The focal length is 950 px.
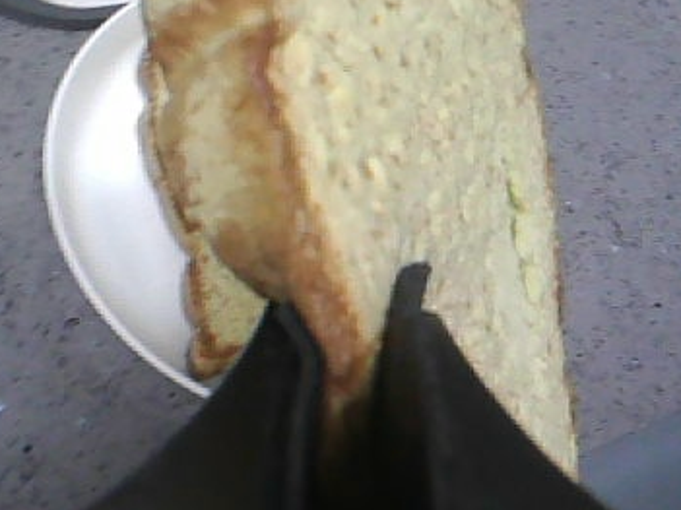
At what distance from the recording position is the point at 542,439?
0.165m

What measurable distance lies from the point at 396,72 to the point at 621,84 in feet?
1.052

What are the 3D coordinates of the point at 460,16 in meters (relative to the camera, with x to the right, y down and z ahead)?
(0.019, -0.038, 0.148)

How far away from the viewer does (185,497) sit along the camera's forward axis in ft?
0.253

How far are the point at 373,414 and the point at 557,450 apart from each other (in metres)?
0.068

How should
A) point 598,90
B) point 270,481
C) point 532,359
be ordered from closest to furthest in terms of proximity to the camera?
point 270,481 < point 532,359 < point 598,90

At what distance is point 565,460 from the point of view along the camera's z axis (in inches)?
6.78

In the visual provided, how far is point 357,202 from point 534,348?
6.1 cm

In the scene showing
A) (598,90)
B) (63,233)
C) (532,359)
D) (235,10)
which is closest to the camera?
(235,10)

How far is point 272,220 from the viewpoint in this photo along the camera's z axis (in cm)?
11.0

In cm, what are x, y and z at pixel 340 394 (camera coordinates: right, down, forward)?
(0.0, 1.6, 11.1)

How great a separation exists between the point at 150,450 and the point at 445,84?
7.66 inches

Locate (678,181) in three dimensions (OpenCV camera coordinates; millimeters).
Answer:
(146, -32, 408)

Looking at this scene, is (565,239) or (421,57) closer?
(421,57)

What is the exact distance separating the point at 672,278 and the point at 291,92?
12.26 inches

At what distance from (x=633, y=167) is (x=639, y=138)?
17mm

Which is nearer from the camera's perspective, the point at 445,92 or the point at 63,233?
the point at 445,92

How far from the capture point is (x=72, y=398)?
300 millimetres

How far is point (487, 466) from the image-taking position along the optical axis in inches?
3.31

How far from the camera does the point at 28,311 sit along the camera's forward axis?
306mm

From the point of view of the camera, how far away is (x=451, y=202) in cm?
14.0

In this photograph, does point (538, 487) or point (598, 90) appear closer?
point (538, 487)

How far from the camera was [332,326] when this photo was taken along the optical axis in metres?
0.111
